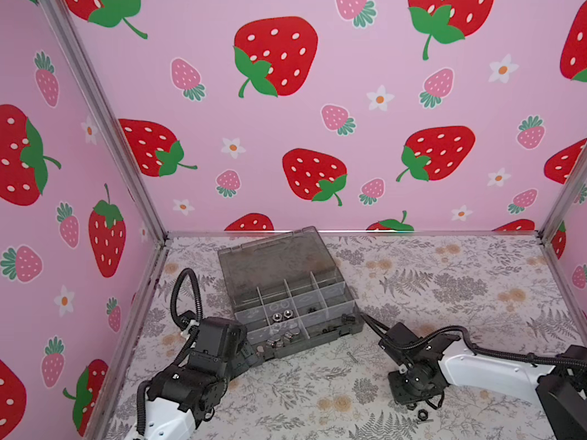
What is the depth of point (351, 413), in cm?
89.1
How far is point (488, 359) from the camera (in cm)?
58.2
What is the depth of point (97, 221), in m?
0.954
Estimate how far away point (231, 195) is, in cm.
116.6
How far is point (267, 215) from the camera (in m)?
1.215
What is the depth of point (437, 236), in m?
1.231
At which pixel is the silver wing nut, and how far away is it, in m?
(275, 343), 0.982 m
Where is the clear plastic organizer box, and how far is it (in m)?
(291, 294), 1.022 m
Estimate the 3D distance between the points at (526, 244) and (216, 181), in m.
0.924
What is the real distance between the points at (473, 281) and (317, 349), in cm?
47.6
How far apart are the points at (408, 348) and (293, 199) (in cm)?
61.1
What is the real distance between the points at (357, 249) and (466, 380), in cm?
63.7
